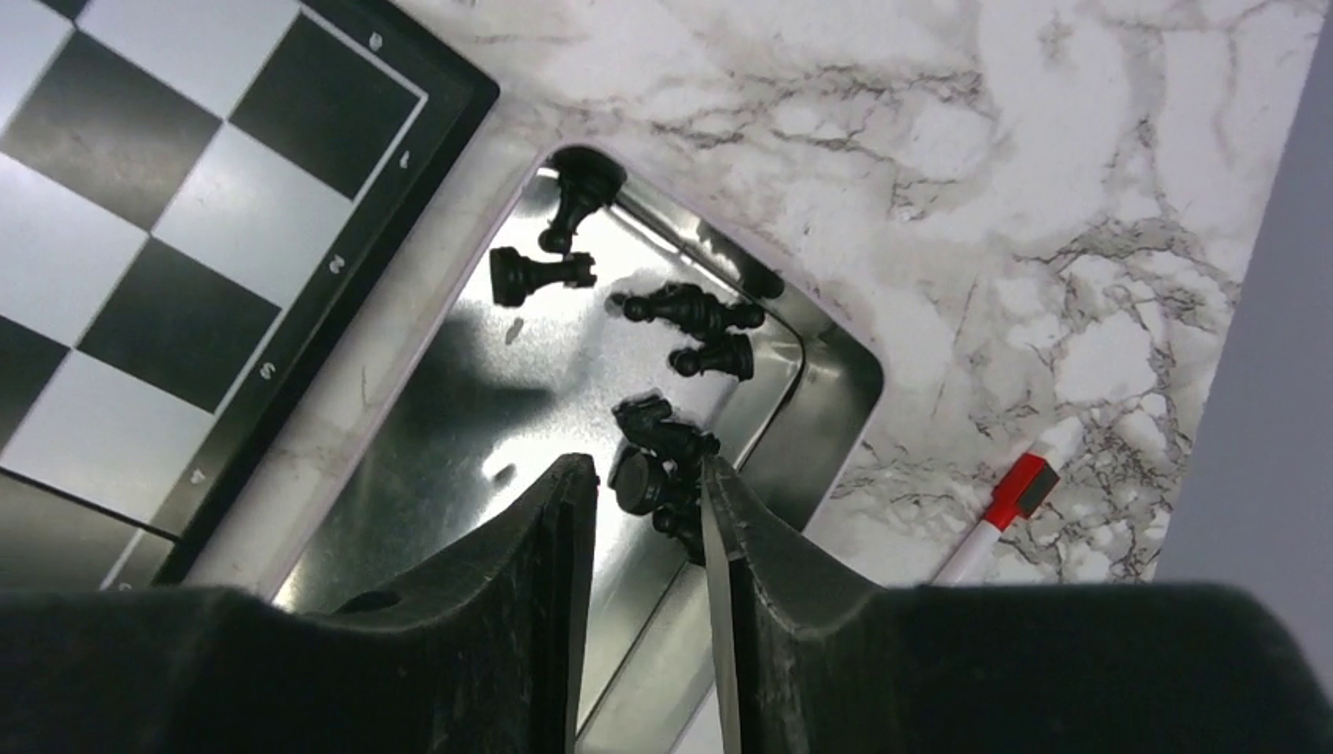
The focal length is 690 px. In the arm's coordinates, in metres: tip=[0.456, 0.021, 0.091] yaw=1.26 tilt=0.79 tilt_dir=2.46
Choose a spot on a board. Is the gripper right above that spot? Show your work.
Board: pixel (233, 134)
Going straight down, the gripper lands at: (578, 412)
Error right in the image: about -0.084 m
Error up in the image: about 0.076 m
Image right, in the arm's axes = (cos(yaw), sin(yaw)) = (cos(1.26), sin(1.26)) = (0.306, 0.952)
Image up, in the arm's axes = (-sin(yaw), cos(yaw)) = (-0.952, 0.306)
Move = error right * image right + error up * image up = -0.084 * (0.306, 0.952) + 0.076 * (-0.952, 0.306) = (-0.098, -0.057) m
Goal = tip + move = (0.456, 0.021) + (-0.098, -0.057) = (0.358, -0.036) m
Distance to move = sqrt((-0.098)^2 + (-0.057)^2) = 0.113 m
Lined up (within 0.02 m)? 0.113 >= 0.02, so no
